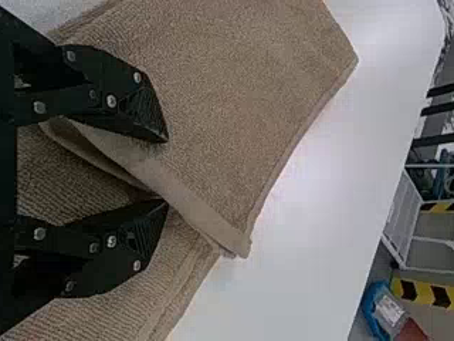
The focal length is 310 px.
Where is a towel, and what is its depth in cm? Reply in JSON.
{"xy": [247, 61], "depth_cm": 25.9}
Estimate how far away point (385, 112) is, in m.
0.437
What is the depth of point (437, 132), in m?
2.686
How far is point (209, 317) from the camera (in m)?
0.227
